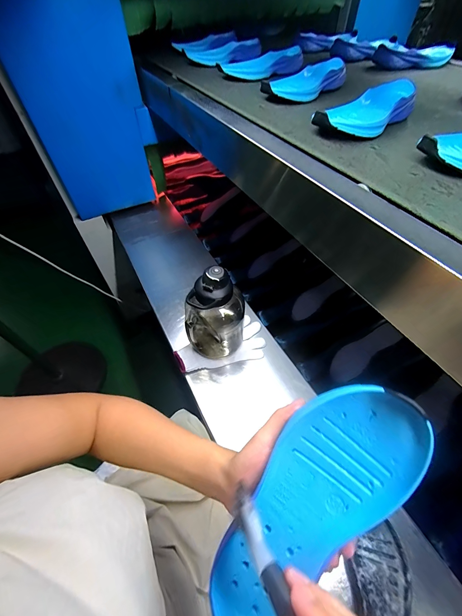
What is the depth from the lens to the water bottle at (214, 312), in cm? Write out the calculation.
Edge pixels: (214, 265), (214, 359)
Actual size across the line of sight ≈ 20.3 cm
Apparent size = 359 - 265 = 94 px
Focal length ≈ 270 px
Depth = focal length * actual size / apparent size = 270 * 20.3 / 94 = 58.3 cm
